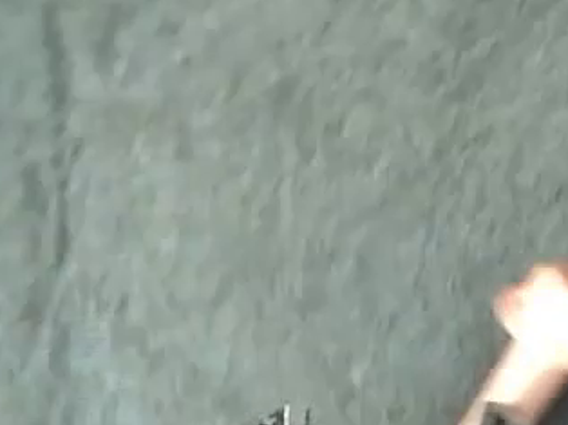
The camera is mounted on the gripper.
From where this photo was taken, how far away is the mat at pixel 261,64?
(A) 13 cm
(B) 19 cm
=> A
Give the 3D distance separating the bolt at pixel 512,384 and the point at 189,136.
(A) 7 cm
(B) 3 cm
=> A
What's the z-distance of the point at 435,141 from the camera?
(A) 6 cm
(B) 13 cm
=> B
